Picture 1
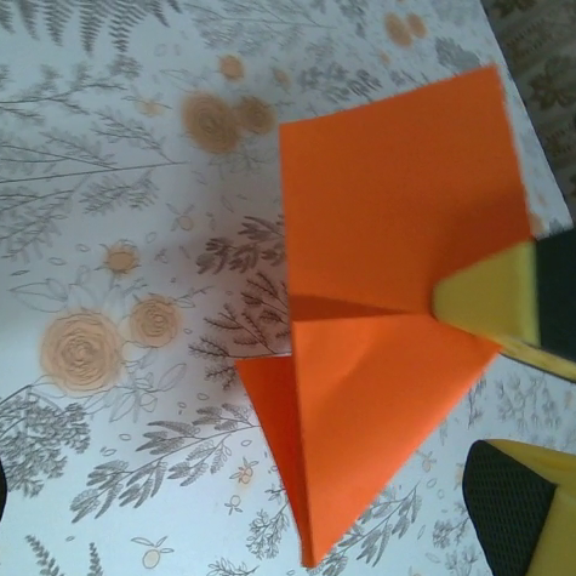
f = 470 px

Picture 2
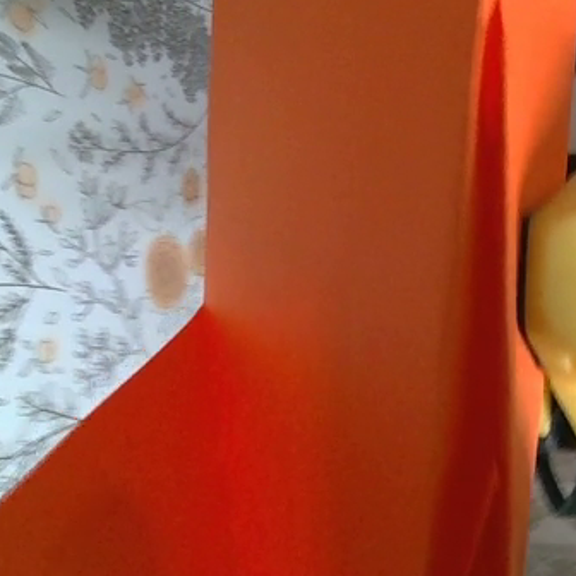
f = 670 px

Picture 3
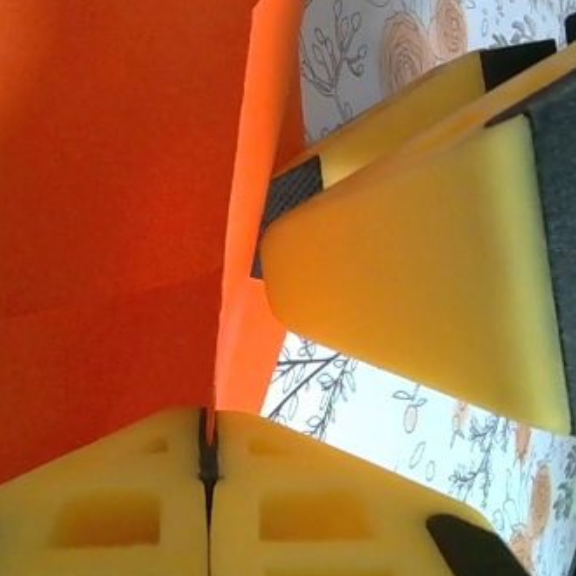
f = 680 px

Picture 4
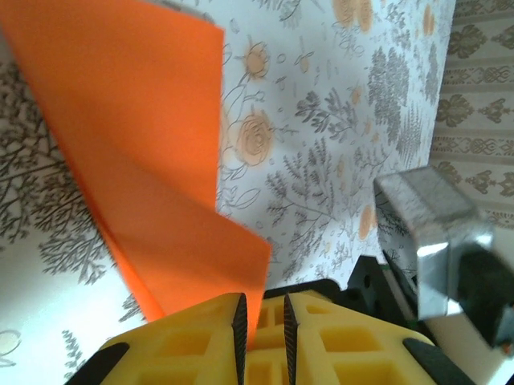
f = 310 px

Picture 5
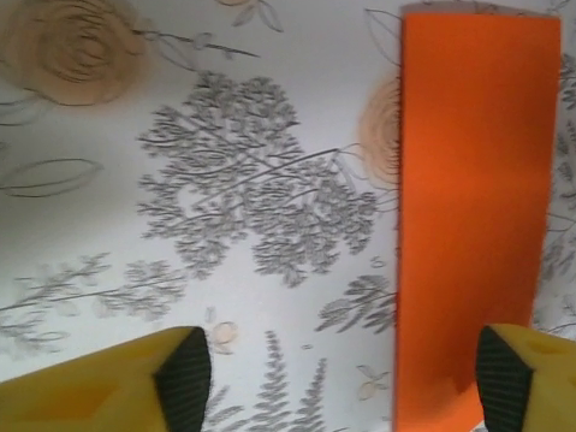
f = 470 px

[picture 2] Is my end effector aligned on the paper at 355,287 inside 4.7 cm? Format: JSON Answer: {"result": true}
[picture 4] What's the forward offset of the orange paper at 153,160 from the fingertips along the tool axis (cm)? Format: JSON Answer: {"result_cm": 3.8}
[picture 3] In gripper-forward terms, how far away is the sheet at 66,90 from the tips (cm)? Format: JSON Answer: {"result_cm": 3.3}
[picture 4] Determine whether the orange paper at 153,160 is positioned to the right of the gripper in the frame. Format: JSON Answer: {"result": false}
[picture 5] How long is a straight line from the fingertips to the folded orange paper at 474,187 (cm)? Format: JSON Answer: {"result_cm": 12.3}
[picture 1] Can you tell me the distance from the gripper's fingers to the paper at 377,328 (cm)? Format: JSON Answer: {"result_cm": 11.1}
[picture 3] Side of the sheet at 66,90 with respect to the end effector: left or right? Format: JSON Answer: {"result": "left"}
